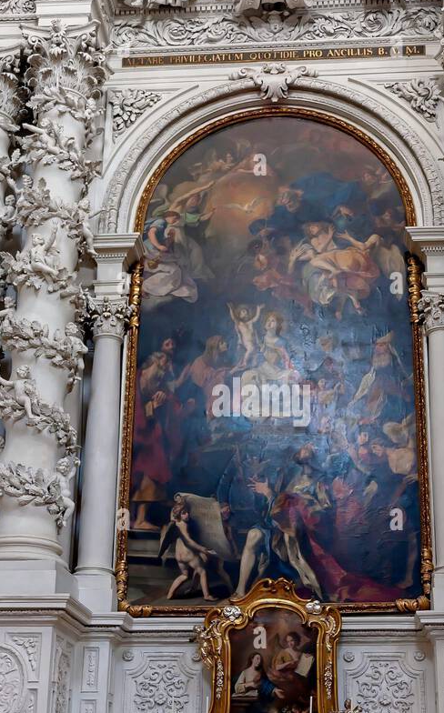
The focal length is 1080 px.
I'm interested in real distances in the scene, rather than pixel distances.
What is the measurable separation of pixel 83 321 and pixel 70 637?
3362 mm

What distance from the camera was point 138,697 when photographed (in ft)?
32.9

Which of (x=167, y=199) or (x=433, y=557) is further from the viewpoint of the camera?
(x=167, y=199)

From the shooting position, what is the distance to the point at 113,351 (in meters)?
11.3

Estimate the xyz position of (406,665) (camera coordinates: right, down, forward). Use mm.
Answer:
(1727, 2894, 9889)

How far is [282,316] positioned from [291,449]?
1.48 metres

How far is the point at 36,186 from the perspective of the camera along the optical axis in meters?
11.2

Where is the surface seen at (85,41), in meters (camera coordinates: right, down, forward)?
(-1.46, -3.35, 11.91)

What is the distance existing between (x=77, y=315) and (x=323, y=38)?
4.43 meters

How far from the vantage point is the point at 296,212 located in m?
11.9

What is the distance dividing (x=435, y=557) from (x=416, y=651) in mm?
901

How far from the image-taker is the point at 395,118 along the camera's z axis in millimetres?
12083

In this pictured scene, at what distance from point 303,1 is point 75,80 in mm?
2761

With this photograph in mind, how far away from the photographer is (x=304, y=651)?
31.9ft

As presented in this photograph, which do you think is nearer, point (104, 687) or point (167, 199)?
point (104, 687)

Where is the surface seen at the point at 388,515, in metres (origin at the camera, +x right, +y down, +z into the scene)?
(1.62, 1.54, 10.38)

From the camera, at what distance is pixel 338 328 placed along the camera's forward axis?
11290mm

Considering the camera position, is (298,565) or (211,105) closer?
(298,565)

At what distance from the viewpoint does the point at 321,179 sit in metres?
12.1

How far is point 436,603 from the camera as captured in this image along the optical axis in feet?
32.1

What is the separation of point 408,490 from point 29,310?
4108mm
